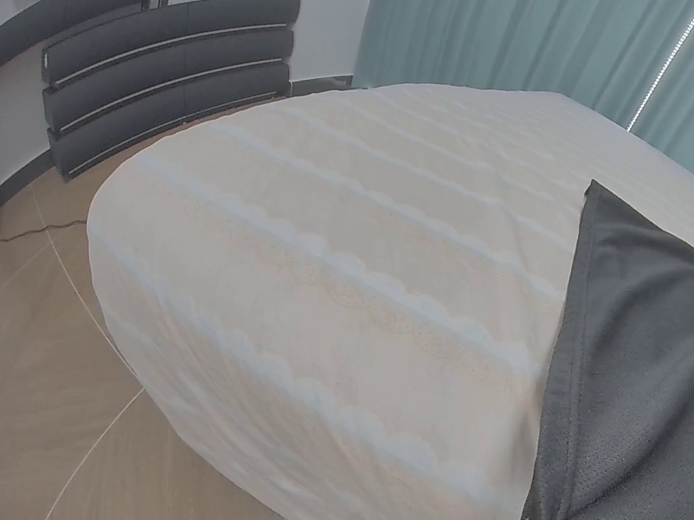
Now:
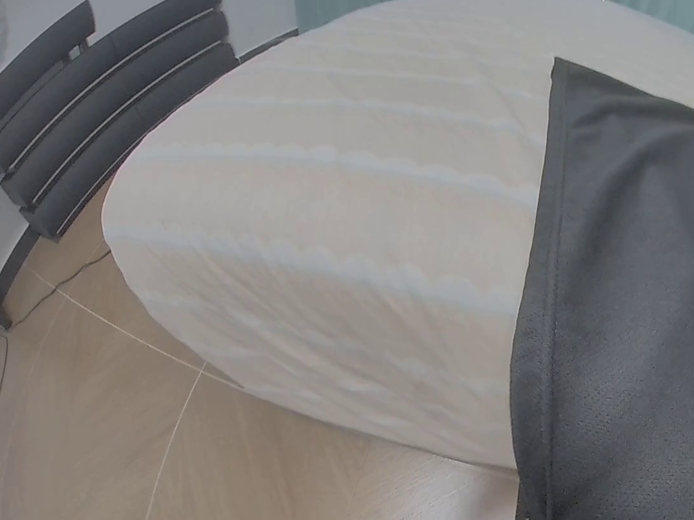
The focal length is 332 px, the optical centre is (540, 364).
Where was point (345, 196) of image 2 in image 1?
[320, 305]
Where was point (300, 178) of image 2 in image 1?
[281, 265]
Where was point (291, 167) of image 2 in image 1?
[276, 248]
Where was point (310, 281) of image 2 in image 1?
[260, 385]
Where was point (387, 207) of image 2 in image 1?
[360, 333]
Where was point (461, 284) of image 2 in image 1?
[419, 445]
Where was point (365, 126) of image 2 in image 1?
[366, 224]
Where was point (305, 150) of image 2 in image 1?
[296, 232]
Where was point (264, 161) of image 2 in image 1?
[252, 229]
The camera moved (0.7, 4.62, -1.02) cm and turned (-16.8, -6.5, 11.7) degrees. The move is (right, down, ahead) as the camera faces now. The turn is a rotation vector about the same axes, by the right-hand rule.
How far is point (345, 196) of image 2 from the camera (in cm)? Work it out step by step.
In image 1: (320, 305)
Lens distortion: too large to triangulate
Depth: about 17.2 cm
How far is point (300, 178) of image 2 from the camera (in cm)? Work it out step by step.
In image 1: (281, 265)
Lens distortion: too large to triangulate
Depth: about 17.0 cm
